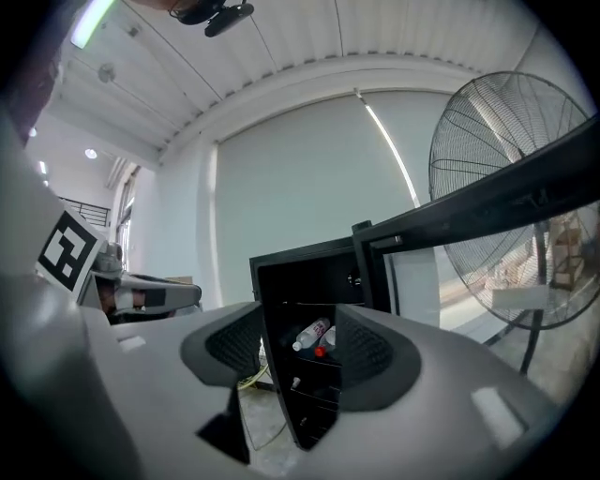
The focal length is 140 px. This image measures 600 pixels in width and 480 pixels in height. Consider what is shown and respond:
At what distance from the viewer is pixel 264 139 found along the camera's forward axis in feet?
4.485

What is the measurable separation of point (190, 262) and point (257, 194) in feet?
3.033

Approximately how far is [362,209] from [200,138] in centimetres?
210.9

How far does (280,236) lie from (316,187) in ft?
1.651

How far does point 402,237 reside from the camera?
157 millimetres

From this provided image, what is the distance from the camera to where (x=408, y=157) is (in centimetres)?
93.5

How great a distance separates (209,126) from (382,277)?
2273 millimetres

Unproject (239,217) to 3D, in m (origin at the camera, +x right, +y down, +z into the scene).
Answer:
(-0.552, -0.184, 1.315)

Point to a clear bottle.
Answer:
[313, 334]

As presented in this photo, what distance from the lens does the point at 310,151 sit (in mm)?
1191

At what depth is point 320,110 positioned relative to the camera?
1231 millimetres

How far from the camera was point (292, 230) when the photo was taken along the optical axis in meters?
1.145

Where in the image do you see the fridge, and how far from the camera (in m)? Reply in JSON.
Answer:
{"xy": [281, 282], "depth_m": 0.506}

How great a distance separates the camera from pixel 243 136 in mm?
1476

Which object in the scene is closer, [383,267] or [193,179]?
[383,267]

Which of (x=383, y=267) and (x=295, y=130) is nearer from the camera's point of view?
(x=383, y=267)

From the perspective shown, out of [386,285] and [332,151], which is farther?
[332,151]

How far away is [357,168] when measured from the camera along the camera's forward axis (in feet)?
3.458

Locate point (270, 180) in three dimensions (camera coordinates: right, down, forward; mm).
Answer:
(-242, -522, 1266)
